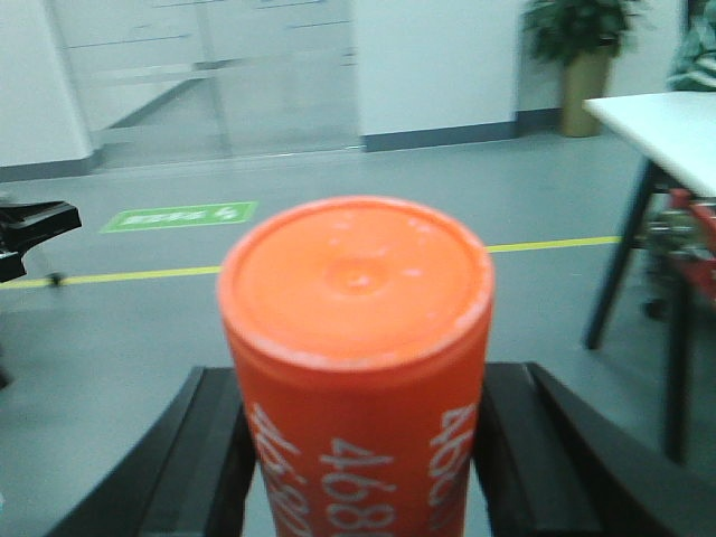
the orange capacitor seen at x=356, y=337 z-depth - 0.076 m
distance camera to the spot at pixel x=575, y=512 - 0.075 m
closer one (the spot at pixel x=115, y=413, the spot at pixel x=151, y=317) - The spot at pixel x=115, y=413
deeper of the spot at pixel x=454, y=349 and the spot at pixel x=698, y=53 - The spot at pixel x=698, y=53
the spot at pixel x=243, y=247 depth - 0.093 m
